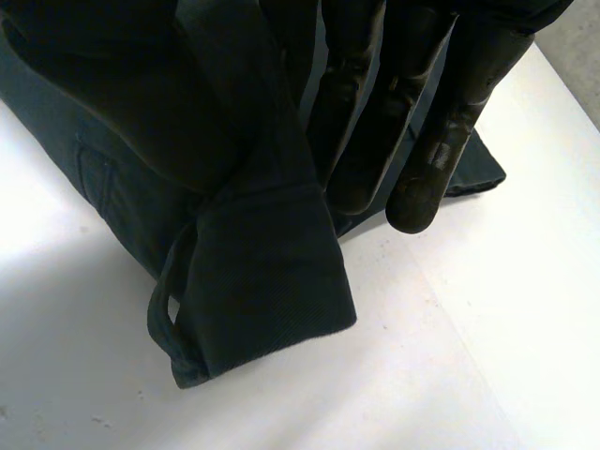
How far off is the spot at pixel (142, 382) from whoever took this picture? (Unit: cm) 15.9 centimetres
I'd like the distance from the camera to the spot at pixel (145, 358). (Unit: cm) 16.3 centimetres
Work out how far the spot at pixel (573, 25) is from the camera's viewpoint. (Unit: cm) 57.1 centimetres
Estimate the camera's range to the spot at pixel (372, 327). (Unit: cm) 22.0 centimetres
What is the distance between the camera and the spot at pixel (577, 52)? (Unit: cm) 57.8 centimetres
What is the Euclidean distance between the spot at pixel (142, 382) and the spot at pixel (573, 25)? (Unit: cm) 74.7 centimetres
